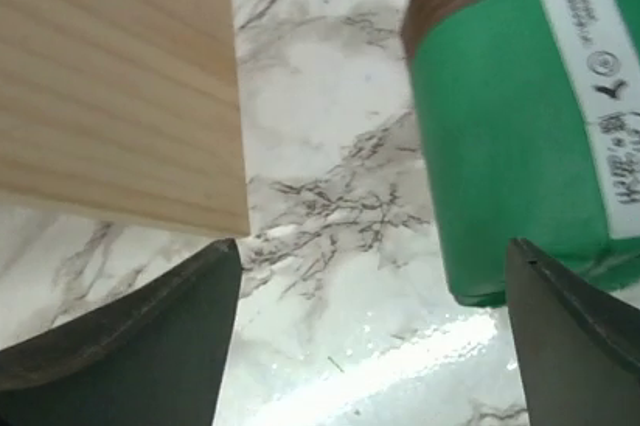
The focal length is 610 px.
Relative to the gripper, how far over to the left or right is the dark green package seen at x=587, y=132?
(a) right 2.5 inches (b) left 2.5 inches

a

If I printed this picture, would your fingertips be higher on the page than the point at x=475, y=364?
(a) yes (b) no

a

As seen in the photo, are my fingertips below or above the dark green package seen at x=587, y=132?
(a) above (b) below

b

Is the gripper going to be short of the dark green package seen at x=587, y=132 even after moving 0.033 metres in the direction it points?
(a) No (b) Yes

b

